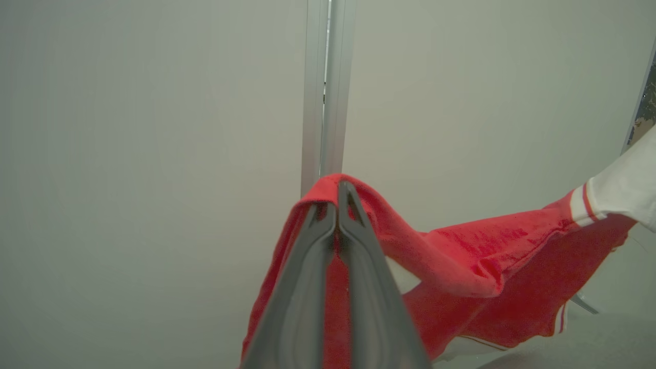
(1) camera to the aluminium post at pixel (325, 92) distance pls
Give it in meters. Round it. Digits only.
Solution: 0.38
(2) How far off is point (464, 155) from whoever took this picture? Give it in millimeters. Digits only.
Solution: 494
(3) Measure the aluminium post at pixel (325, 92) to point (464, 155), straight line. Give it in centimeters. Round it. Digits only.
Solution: 31
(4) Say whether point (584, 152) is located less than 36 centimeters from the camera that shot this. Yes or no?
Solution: no
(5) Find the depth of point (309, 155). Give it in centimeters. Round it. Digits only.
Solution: 39
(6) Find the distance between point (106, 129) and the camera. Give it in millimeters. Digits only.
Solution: 329
